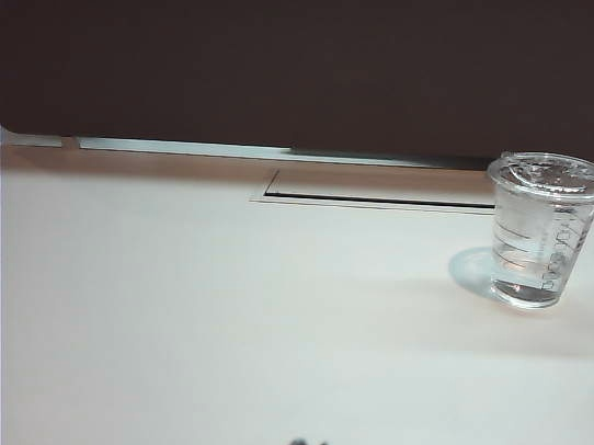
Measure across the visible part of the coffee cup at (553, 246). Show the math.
Actual size ≈ 12.7 cm
Edges: (553, 153), (553, 304)
Size in pixels = 304 − 153 = 151 px
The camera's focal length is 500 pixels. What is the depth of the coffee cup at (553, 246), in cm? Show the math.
Distance = focal length × actual size / size in pixels = 500 × 12.7 / 151 = 42.1 cm
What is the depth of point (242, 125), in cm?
75.2
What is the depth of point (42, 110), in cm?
77.7
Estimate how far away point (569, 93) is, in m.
0.67
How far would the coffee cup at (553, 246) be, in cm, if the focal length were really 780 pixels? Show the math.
Distance = focal length × actual size / size in pixels = 780 × 12.7 / 151 = 65.6 cm
